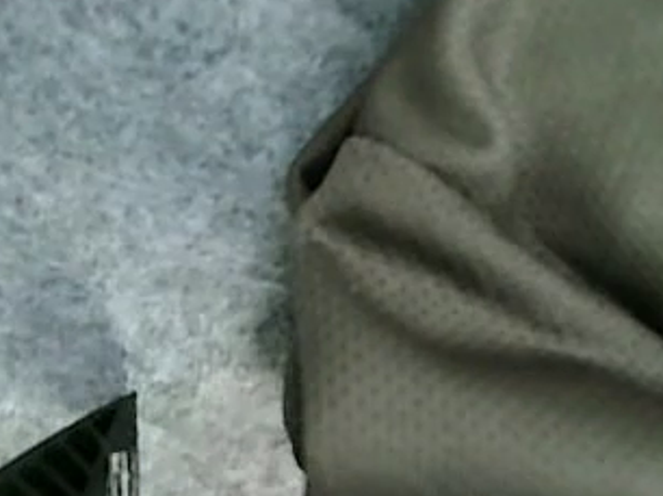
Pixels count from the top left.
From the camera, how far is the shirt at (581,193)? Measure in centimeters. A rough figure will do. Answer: 11 centimeters
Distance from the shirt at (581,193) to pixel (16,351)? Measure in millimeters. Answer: 68 millimeters
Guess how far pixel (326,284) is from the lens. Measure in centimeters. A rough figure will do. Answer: 11 centimeters
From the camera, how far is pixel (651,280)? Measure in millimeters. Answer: 116 millimeters
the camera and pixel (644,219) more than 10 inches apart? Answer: no
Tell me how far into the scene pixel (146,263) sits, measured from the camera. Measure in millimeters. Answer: 115 millimeters
